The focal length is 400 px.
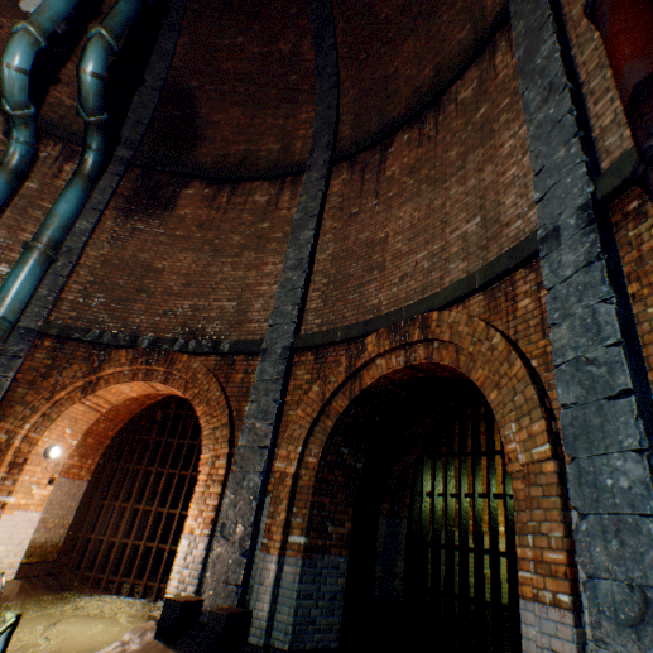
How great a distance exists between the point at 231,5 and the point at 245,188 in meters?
5.85

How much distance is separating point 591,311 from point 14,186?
37.3ft

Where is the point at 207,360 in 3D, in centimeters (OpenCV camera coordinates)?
(-238, 68, 847)

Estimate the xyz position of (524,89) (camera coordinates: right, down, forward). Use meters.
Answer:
(2.61, -3.12, 5.02)

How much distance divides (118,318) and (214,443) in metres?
3.86

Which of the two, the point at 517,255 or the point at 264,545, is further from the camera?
the point at 264,545

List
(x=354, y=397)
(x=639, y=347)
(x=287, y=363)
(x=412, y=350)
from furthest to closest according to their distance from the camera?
(x=287, y=363), (x=354, y=397), (x=412, y=350), (x=639, y=347)

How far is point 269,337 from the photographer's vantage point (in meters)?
7.90

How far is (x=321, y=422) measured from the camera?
6.58 metres

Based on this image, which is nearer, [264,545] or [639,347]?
[639,347]

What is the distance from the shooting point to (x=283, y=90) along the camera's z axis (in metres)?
11.5

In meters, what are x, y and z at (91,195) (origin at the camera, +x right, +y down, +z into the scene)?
(-5.64, -3.20, 10.19)

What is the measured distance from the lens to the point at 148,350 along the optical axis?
8.69 metres

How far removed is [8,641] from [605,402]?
3.84 m

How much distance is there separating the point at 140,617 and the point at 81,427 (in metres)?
4.06

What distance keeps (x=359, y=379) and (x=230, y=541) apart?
309 cm

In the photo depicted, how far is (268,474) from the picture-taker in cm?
668

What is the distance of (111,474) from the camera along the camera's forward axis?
421 inches

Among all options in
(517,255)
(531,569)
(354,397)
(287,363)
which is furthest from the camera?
(287,363)

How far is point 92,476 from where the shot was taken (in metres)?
10.5

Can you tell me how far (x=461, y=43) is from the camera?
25.4 ft

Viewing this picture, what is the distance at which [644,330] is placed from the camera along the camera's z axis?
112 inches
